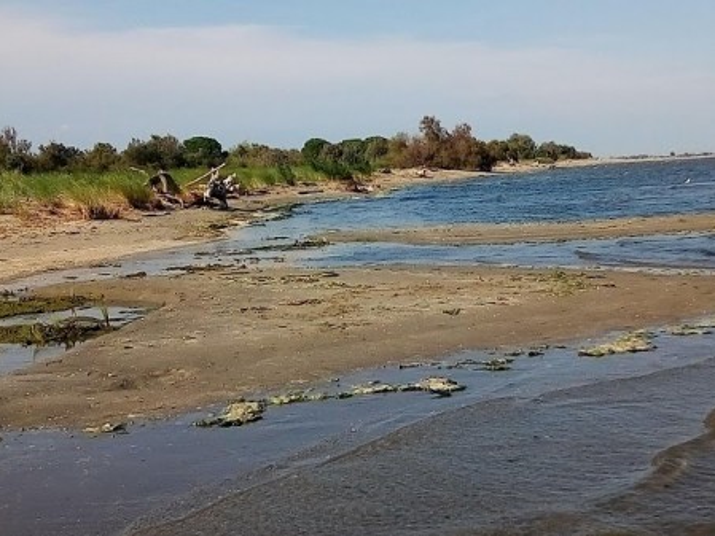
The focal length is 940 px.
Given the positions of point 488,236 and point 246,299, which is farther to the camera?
point 488,236

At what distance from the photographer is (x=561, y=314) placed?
12241 millimetres

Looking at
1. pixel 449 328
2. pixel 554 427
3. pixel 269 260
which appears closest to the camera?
pixel 554 427

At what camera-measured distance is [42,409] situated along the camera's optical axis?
7.87m

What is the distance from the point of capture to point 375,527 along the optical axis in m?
5.20

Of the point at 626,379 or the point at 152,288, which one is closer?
the point at 626,379

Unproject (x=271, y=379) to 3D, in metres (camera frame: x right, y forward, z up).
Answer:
(-0.81, 8.89, -1.05)

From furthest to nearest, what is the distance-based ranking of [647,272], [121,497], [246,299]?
[647,272]
[246,299]
[121,497]

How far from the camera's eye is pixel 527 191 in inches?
2398

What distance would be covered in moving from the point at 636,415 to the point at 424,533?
2942 millimetres

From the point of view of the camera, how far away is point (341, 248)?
24028mm

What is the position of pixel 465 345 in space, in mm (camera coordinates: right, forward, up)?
(1193, 10412, -860)

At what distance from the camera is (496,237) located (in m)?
26.6

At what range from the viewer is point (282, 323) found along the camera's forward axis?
38.6ft

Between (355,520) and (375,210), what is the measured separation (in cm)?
3802

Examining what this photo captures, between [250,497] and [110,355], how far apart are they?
462 cm

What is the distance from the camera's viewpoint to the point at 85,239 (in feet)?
82.1

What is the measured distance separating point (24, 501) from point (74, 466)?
68cm

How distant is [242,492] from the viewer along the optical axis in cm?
582

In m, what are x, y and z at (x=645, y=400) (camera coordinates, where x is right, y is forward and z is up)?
(2.38, 7.83, -1.09)

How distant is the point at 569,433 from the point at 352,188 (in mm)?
57573

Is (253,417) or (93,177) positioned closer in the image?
(253,417)

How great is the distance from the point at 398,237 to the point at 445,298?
1373 cm
